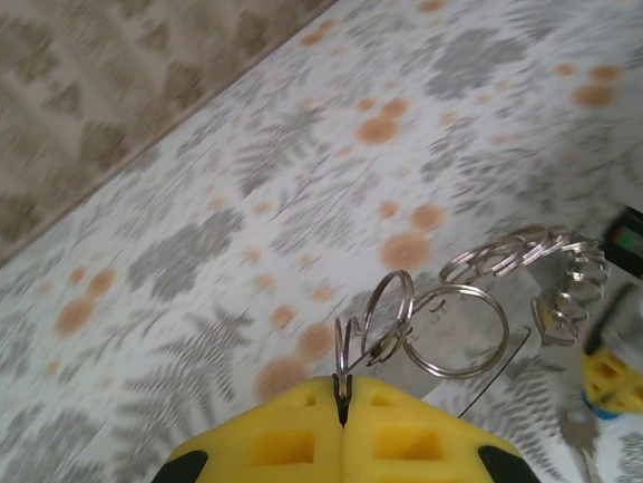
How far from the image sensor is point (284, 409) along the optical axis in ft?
0.251

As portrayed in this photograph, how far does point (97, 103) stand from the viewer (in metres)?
0.557

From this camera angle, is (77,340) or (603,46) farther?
(603,46)

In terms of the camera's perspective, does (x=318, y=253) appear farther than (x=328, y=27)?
No

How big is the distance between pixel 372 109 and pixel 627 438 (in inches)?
15.57

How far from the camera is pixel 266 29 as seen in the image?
69.4 cm

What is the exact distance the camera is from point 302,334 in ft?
1.148

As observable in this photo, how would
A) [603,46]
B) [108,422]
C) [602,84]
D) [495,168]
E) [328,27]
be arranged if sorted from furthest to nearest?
[328,27] → [603,46] → [602,84] → [495,168] → [108,422]

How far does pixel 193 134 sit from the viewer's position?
1.910 feet

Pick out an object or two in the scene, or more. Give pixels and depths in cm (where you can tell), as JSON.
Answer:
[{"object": "keyring", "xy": [455, 331]}, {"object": "table", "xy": [198, 142], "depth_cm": 56.6}]

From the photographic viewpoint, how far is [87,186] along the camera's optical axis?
0.589 m

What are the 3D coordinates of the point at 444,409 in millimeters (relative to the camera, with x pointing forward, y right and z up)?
(285, 81, -112)

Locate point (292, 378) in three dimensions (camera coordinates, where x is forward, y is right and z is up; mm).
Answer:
(328, -22, -103)

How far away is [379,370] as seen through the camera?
31.0 cm

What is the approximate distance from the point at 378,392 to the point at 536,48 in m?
0.544

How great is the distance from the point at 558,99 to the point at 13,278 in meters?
0.623

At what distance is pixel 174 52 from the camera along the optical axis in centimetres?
60.2
